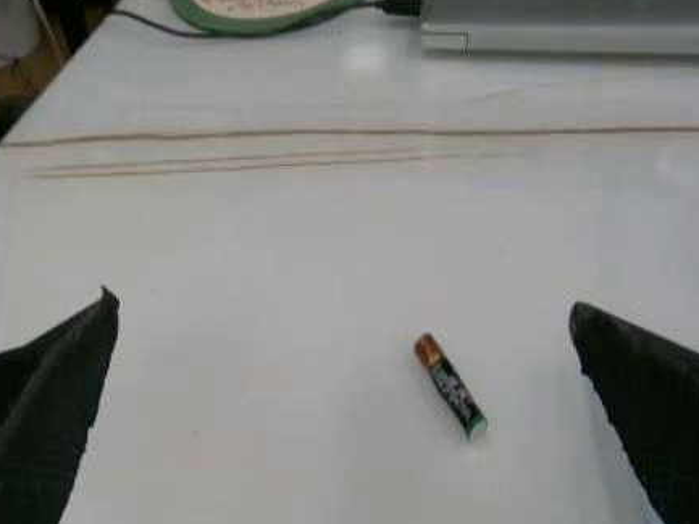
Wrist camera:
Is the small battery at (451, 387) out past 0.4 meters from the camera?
No
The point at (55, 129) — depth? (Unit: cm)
38.4 centimeters
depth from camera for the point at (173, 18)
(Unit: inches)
19.0 inches
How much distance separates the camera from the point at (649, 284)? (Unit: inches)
10.7 inches
